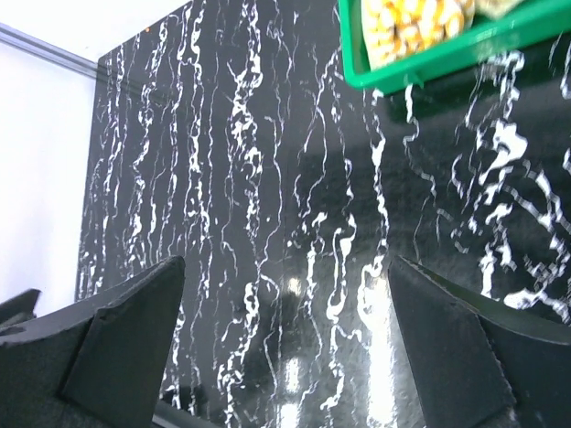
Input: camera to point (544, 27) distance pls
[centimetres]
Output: Close to 29cm.
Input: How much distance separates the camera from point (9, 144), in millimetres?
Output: Estimated at 757mm.
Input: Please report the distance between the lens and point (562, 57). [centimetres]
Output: Depth: 30cm.
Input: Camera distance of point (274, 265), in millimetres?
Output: The depth is 467mm.
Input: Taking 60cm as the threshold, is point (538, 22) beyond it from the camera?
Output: No
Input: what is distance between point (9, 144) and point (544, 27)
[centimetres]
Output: My estimate is 92cm.
